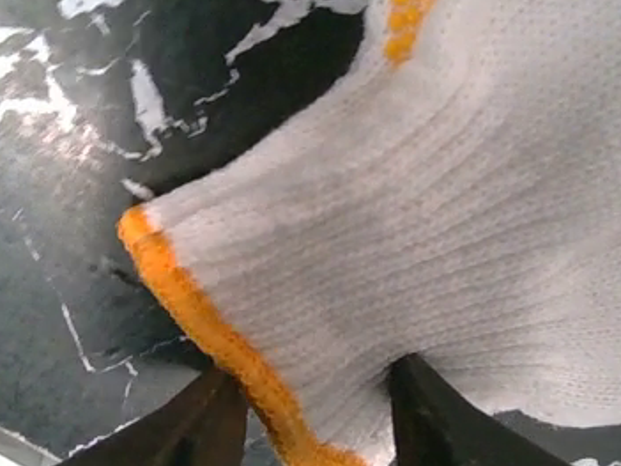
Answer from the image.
Q: how much further back is the surface at 50,355 compared to the surface at 496,25
A: 29 mm
Q: the depth at the surface at 243,372?
[A] 129 mm [B] 280 mm
A: [A] 129 mm
Q: What is the depth value of the surface at 237,348?
[A] 82 mm [B] 52 mm [C] 128 mm [D] 33 mm
A: [C] 128 mm
Q: If you stretched a string from the surface at 515,236 straight to the surface at 237,348, how long would it be?
[A] 18 mm [B] 55 mm [C] 11 mm [D] 32 mm
A: [B] 55 mm
Q: Range to the surface at 352,289?
[A] 129 mm [B] 270 mm
A: [A] 129 mm
Q: Distance between the surface at 50,355 and the surface at 243,372 please
[A] 68 mm [B] 44 mm [C] 28 mm [D] 106 mm
A: [B] 44 mm
